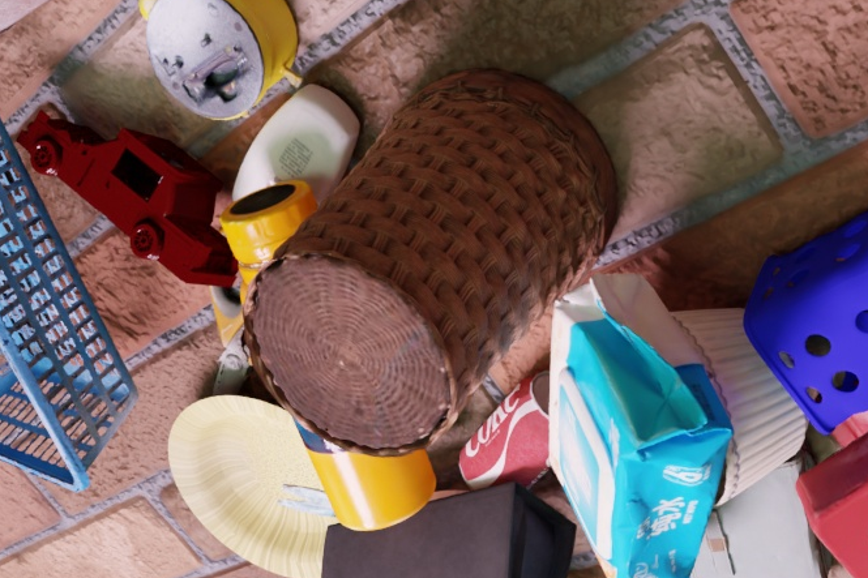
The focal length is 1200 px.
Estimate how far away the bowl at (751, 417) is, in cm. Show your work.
Edge pixels: (692, 310), (738, 496)
Physical size parallel to the image plane ≈ 11.0 cm
Apparent size = √((738 − 692)² + (496 − 310)²) = 192 px
Distance from the camera = focal length × physical size / apparent size = 1200 × 11.0 / 192 = 68.8 cm
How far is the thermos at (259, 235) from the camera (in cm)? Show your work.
Edge pixels: (256, 192), (397, 524)
Physical size parallel to the image plane ≈ 23.7 cm
Apparent size = √((397 − 256)² + (524 − 192)²) = 361 px
Distance from the camera = focal length × physical size / apparent size = 1200 × 23.7 / 361 = 78.8 cm
